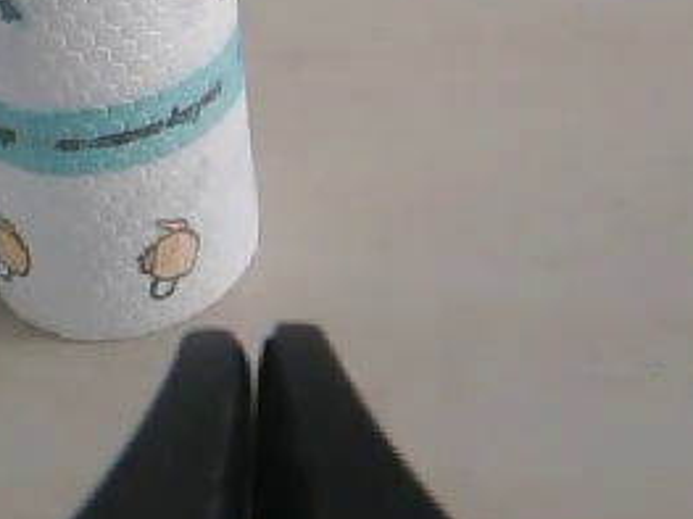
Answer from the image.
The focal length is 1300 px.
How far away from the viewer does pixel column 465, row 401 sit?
34.4cm

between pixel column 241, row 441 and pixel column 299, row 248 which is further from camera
pixel column 299, row 248

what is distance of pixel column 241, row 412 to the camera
10.1cm

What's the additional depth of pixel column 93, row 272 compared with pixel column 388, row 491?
25.8cm

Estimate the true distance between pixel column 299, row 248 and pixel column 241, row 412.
28.9cm

